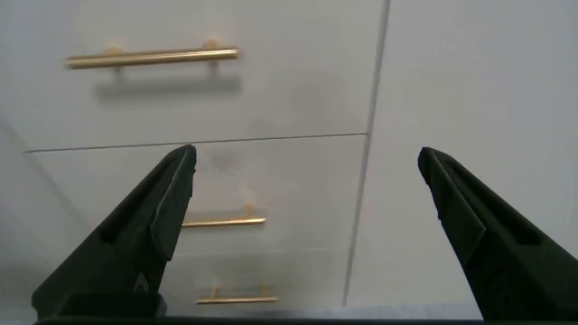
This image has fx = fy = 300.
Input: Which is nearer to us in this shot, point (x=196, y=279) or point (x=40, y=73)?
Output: point (x=40, y=73)
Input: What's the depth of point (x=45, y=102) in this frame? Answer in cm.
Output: around 30.2 cm
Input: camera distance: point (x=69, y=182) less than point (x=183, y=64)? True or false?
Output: false
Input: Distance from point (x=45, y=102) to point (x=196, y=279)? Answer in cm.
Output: around 41.9 cm
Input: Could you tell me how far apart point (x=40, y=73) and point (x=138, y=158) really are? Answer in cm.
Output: around 12.9 cm
